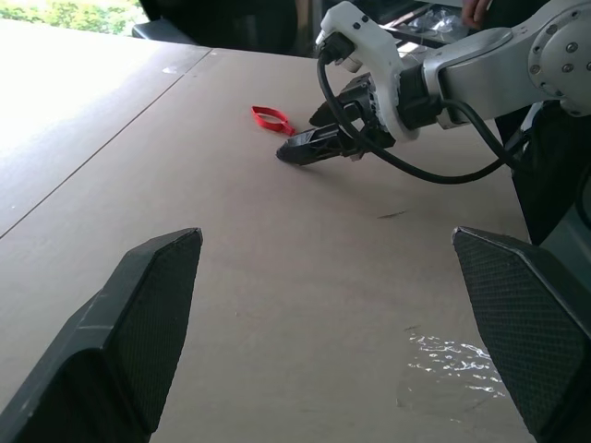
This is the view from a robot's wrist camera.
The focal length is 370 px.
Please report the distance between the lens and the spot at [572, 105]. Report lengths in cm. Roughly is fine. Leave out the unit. 23
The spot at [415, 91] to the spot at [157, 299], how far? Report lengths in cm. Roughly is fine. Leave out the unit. 25
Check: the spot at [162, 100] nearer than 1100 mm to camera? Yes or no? yes
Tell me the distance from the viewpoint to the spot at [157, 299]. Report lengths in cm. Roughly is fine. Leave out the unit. 7
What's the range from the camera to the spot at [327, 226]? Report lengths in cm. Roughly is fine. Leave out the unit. 29
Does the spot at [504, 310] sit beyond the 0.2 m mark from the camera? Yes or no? no
